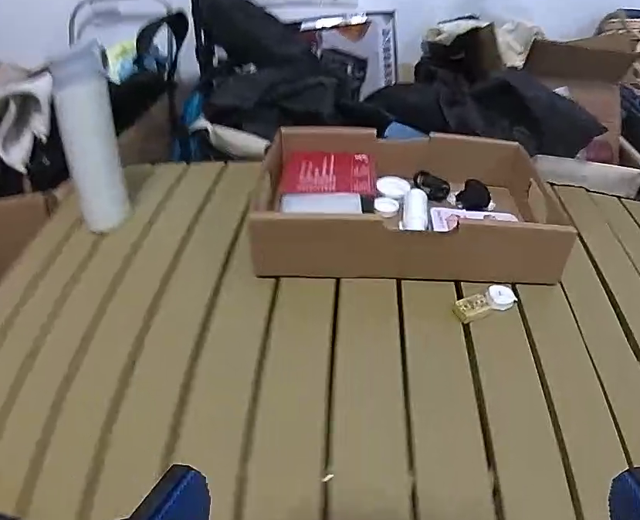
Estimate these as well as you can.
Which one is closer to the lens, point x=66, y=381 or point x=617, y=229, in this image? -> Comparing how far point x=66, y=381 and point x=617, y=229 are from the camera, the nearer is point x=66, y=381.
Camera-to-slatted table at x=257, y=395 range? -> The estimated depth of the slatted table at x=257, y=395 from the camera is 352 mm.
Point to the red box. -> x=329, y=173
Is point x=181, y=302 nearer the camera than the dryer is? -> I can't see the dryer here.
Estimate how far from the lens the open cardboard box at x=411, y=245 is. -> The range from the camera to the open cardboard box at x=411, y=245 is 429 mm.
